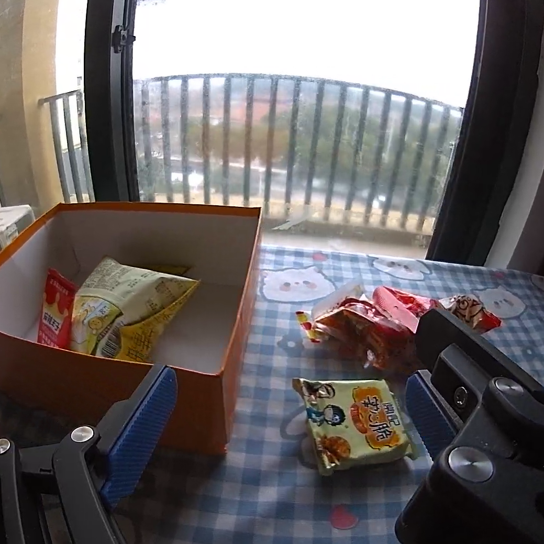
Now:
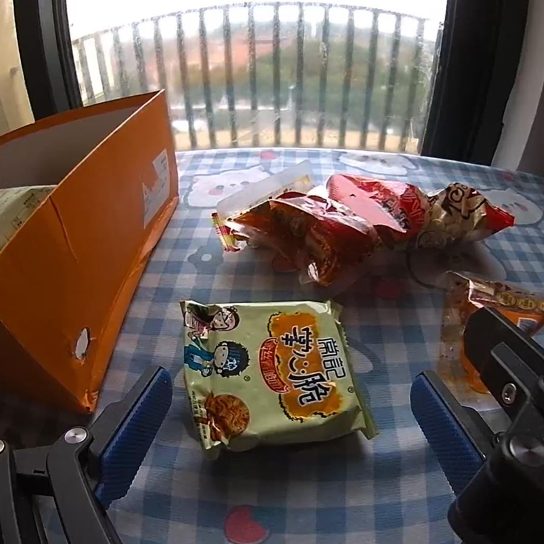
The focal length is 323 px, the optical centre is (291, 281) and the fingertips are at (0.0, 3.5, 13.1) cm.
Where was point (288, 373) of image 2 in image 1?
[368, 423]
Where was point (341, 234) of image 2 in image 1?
[390, 335]
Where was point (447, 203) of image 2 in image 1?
[456, 310]
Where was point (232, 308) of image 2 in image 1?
[329, 384]
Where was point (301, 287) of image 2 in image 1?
[363, 369]
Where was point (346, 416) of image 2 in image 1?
[402, 446]
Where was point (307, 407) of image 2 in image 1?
[381, 442]
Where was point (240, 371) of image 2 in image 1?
[341, 422]
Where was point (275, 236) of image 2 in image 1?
[345, 334]
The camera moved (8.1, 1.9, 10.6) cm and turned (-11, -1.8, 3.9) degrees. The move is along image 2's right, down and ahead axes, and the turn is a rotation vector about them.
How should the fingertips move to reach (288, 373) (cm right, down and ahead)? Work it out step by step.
Same point in image 1: (368, 423)
Lens distortion: too large to triangulate
Depth by eye: about 15.7 cm
Right of the camera = (x - centre x) * depth / focal length = (288 - 291) * 15.7 / 323 = -0.1 cm
Down from the camera = (y - centre y) * depth / focal length = (373 - 281) * 15.7 / 323 = 4.5 cm
Offset = (right, down, depth) - fingertips = (-0.1, 4.5, 15.7) - (0.0, 3.5, 13.1) = (-0.1, 1.0, 2.6) cm
Is that point where the fingertips would close? no
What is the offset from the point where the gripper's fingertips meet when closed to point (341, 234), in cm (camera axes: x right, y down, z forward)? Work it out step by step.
Same point in image 1: (390, 335)
Lens distortion: too large to triangulate
Depth by eye: about 22.1 cm
Right of the camera = (x - centre x) * depth / focal length = (341 - 291) * 22.1 / 323 = 3.4 cm
Down from the camera = (y - centre y) * depth / focal length = (234 - 281) * 22.1 / 323 = -3.2 cm
Offset = (right, down, depth) - fingertips = (3.4, -3.2, 22.1) - (0.0, 3.5, 13.1) = (3.4, -6.7, 9.0) cm
Is that point where the fingertips would close? no
